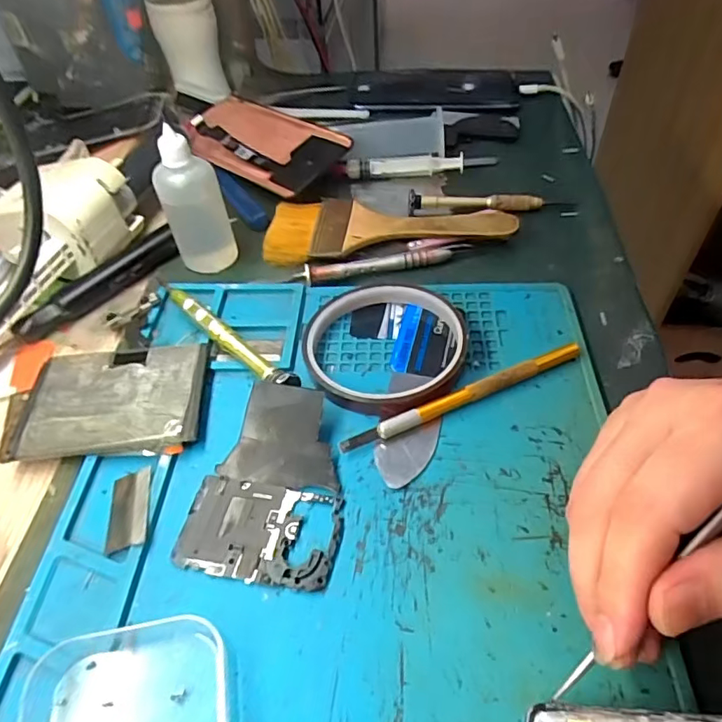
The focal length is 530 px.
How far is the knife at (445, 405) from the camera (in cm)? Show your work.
Edge pixels: (340, 449), (579, 348)
True size across the view ≈ 12.9 cm
Size in the image = √((579 − 340)² + (449 − 348)²) = 259 px
Depth = focal length × true size / size in the image = 530 × 12.9 / 259 = 26.4 cm
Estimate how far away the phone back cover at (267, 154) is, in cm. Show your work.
Edge pixels: (189, 120), (332, 171)
True size across the view ≈ 12.0 cm
Size in the image = √((332 − 189)² + (171 − 120)²) = 152 px
Depth = focal length × true size / size in the image = 530 × 12.0 / 152 = 41.8 cm
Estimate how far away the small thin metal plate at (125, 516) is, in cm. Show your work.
Edge pixels: (150, 466), (105, 555)
True size across the view ≈ 4.4 cm
Size in the image = √((150 − 105)² + (555 − 466)²) = 100 px
Depth = focal length × true size / size in the image = 530 × 4.4 / 100 = 23.3 cm
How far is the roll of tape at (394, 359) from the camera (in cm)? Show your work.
Edge pixels: (301, 349), (468, 349)
True size across the view ≈ 8.9 cm
Size in the image = 468 − 301 = 167 px
Depth = focal length × true size / size in the image = 530 × 8.9 / 167 = 28.2 cm
